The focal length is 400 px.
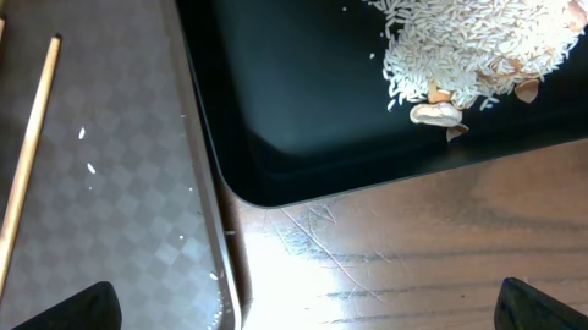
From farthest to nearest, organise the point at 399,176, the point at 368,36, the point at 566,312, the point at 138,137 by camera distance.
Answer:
the point at 138,137 → the point at 368,36 → the point at 399,176 → the point at 566,312

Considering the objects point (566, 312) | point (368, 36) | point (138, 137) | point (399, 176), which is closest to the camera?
point (566, 312)

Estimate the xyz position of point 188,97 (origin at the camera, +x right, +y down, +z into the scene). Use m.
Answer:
(-0.062, -0.040, 0.237)

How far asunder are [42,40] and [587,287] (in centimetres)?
36.2

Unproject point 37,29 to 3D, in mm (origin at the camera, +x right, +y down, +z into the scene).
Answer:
(-156, -82, 242)

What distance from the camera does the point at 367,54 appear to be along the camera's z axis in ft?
0.739

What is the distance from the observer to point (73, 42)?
241mm

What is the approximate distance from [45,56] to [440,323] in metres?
0.294

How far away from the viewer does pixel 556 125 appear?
217mm

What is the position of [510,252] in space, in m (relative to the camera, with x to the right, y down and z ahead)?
(0.130, 0.053, 0.235)

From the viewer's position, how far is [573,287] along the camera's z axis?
9.21 inches

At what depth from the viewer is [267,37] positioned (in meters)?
0.230

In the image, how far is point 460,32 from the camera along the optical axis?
0.705 ft

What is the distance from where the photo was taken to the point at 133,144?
0.245 meters

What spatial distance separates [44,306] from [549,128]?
13.11 inches

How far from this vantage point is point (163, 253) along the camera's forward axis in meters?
0.252

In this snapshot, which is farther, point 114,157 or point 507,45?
point 114,157

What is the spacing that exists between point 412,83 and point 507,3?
0.064 m

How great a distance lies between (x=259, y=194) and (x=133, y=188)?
3.44 inches

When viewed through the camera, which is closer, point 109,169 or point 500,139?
point 500,139

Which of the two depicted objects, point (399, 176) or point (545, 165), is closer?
point (399, 176)

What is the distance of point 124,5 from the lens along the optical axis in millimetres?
235

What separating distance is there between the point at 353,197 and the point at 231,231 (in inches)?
3.11
